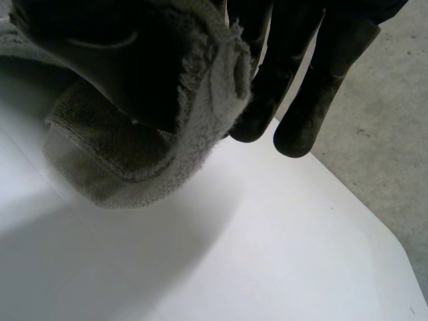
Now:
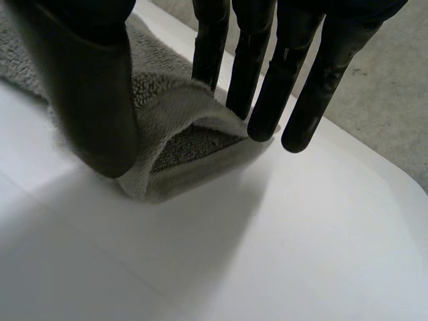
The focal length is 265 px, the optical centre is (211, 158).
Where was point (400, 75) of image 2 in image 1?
[400, 143]
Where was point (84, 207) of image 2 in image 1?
[109, 231]
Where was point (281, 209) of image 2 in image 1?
[262, 255]
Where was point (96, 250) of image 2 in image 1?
[114, 267]
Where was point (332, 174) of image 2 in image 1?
[316, 227]
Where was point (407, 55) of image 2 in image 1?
[409, 126]
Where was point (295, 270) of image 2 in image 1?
[262, 310]
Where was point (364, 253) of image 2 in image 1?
[327, 306]
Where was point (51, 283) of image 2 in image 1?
[82, 287]
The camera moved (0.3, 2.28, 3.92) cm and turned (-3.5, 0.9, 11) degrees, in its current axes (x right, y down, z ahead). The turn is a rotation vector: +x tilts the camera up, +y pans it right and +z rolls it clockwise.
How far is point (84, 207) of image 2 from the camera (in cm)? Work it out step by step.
Match in image 1: (109, 231)
Lens distortion: small
Without the rotation = (109, 231) rotated by (3.5, -0.9, -11) degrees = (120, 232)
Shift in x = 120 - 84 = 36 px
Pixels from centre = 120 - 211 = -91 px
Depth = (focal length * move right - pixels from centre * move ahead) / shift = (265 * 0.3 - (-91) * 3.92) / 36 = (79.5 - (-356.72)) / 36 = 436.22 / 36 = 12.1 cm
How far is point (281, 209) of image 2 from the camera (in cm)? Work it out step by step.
Match in image 1: (262, 255)
Lens distortion: small
Without the rotation = (262, 255) rotated by (3.5, -0.9, -11) degrees = (272, 226)
Shift in y = 226 - 209 = 17 px
Pixels from centre = 226 - 158 = 68 px
Depth = (focal length * move down - pixels from centre * move ahead) / shift = (265 * 2.28 - 68 * 3.92) / 17 = (604.2 - 266.56) / 17 = 337.64 / 17 = 19.9 cm
